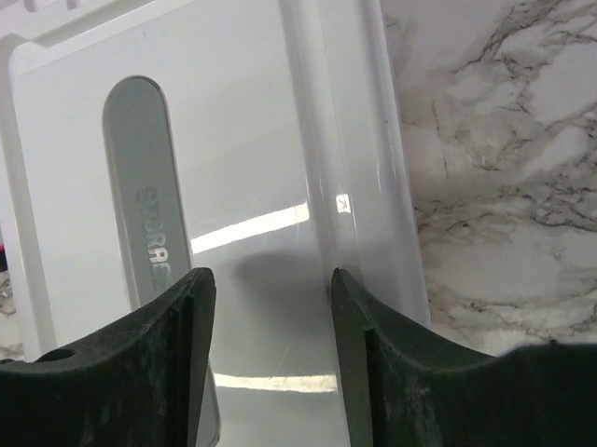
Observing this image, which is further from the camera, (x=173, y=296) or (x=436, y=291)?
(x=436, y=291)

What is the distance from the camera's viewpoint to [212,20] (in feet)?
0.529

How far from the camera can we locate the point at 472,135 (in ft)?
0.883

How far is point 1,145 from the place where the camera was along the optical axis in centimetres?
20.4

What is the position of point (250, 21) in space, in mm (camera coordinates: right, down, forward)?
(-19, -78, 156)

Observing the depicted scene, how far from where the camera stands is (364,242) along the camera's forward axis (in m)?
0.149

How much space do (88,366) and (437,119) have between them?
0.873 ft

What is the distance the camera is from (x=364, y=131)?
0.147m

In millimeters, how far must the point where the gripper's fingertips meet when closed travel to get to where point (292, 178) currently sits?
38

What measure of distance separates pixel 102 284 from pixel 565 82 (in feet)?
0.940

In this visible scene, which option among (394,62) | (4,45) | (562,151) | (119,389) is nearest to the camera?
(119,389)

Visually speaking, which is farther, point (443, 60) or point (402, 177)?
point (443, 60)

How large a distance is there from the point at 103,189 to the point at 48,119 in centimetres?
4.9

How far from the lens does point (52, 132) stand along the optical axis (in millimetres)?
193

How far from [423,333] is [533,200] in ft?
0.716

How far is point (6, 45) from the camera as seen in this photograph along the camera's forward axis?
200mm

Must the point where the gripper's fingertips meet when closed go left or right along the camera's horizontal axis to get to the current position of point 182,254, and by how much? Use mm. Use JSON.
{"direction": "left", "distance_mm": 40}

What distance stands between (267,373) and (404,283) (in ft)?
0.219

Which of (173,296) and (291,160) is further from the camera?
(291,160)

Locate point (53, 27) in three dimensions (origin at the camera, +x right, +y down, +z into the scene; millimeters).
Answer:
(-116, -93, 187)

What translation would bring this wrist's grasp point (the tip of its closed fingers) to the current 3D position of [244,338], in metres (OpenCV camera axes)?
(-0.012, 0.028, 0.017)

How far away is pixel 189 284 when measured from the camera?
121 mm

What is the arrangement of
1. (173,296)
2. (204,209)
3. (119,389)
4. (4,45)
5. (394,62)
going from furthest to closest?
(394,62)
(4,45)
(204,209)
(173,296)
(119,389)

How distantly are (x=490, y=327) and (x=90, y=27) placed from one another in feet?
0.958

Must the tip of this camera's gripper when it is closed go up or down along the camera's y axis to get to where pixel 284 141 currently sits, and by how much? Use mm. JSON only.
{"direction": "up", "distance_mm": 51}

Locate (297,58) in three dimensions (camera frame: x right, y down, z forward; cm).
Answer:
(-0.1, -6.3, 15.3)

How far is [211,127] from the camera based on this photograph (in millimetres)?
164
